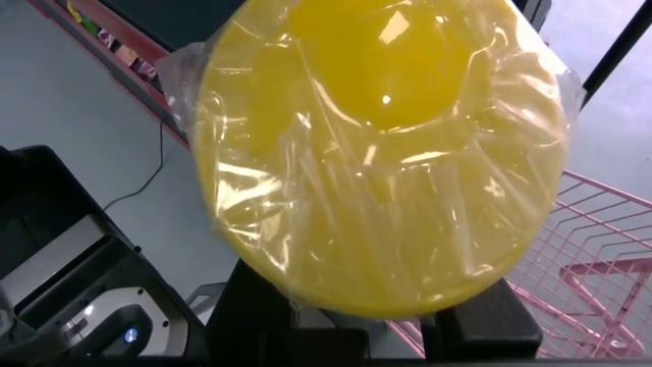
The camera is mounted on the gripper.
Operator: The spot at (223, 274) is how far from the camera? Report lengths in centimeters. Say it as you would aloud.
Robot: one hundred twenty-four centimetres
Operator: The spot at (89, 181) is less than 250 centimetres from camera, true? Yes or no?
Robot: yes
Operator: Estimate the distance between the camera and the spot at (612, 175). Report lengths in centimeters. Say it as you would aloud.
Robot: one hundred fifteen centimetres
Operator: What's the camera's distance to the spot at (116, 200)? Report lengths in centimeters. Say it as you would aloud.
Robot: one hundred forty-two centimetres
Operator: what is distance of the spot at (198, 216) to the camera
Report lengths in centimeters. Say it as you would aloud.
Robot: one hundred thirty-six centimetres
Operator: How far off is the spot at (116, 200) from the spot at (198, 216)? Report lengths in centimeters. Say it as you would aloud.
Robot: thirty-eight centimetres
